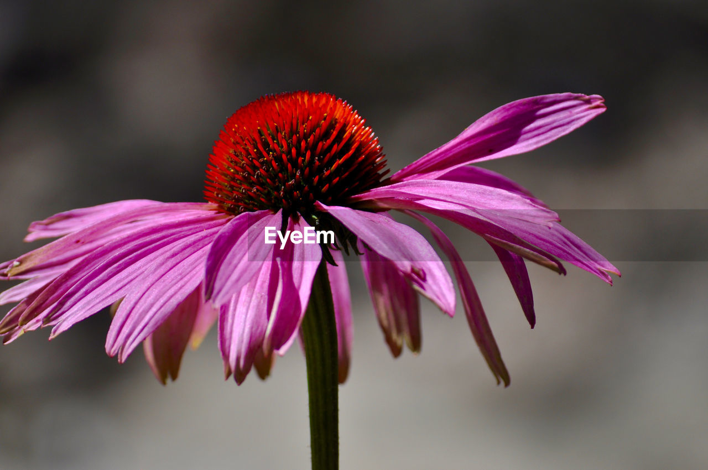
What is the depth value of the spiky cone florets? A rough figure will do. Tell me briefly.
5 in or so.
Which one is closer up, the spot at pixel <487, 131> or the spot at pixel <160, 306>? Tell me briefly.
The spot at pixel <160, 306>, by the look of it.
Distance from the spot at pixel <547, 119> to the drooping petal seen at <103, 236>? A rough figure will do. Answer in a sentence.
It comes to 3 in.
depth from camera for the drooping petal seen at <103, 236>
A rough figure will do. Tell me briefly.
5 in or so.
How far into the scene is the spot at pixel <530, 125>, counting from the camera? A rough figure will do. Answer in a sentence.
It's 5 in away.
